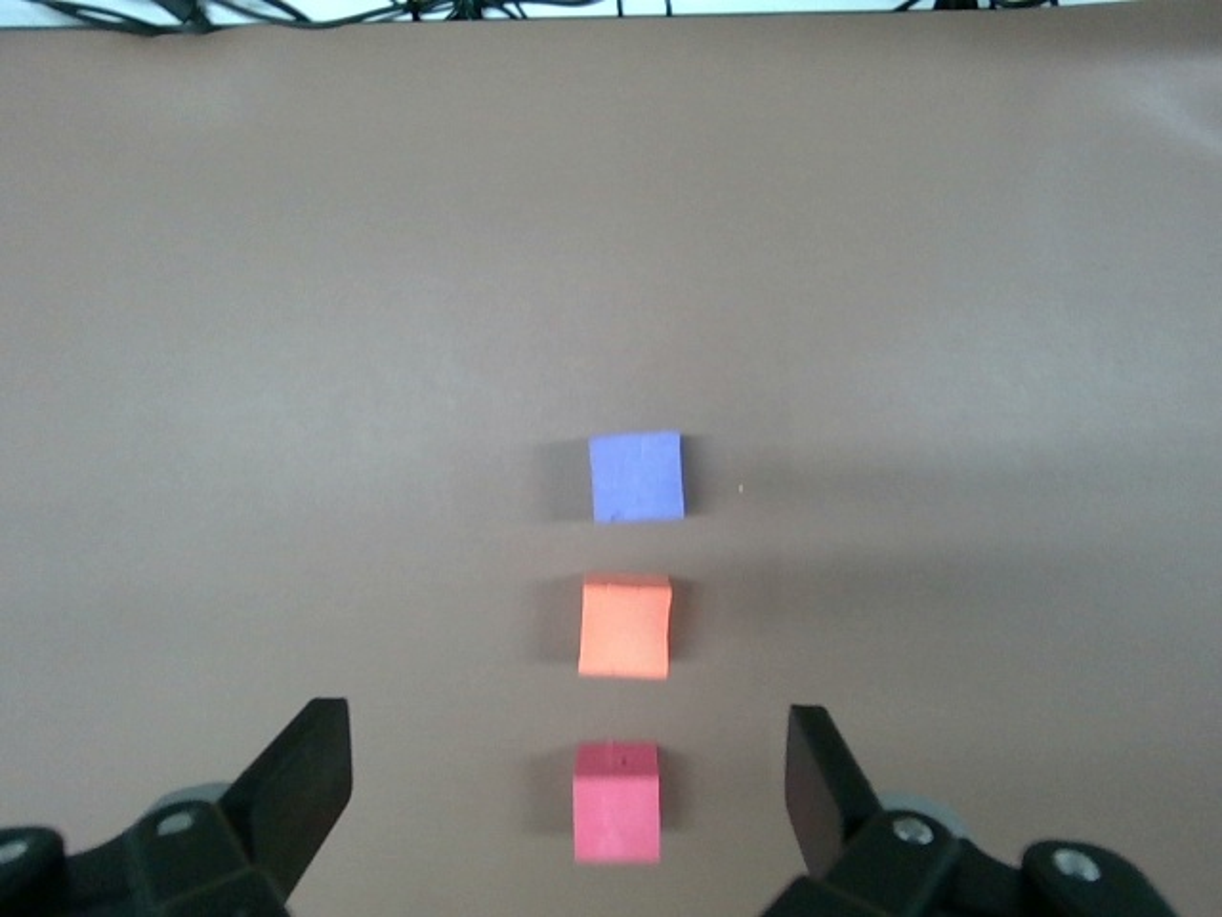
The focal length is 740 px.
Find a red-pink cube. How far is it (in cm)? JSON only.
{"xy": [617, 803], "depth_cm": 51.2}
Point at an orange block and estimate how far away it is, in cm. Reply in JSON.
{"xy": [625, 610], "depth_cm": 51.2}
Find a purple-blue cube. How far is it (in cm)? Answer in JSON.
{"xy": [634, 467], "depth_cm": 50.6}
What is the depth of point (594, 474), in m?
0.507
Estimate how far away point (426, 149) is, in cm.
55.5
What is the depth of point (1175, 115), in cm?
55.2
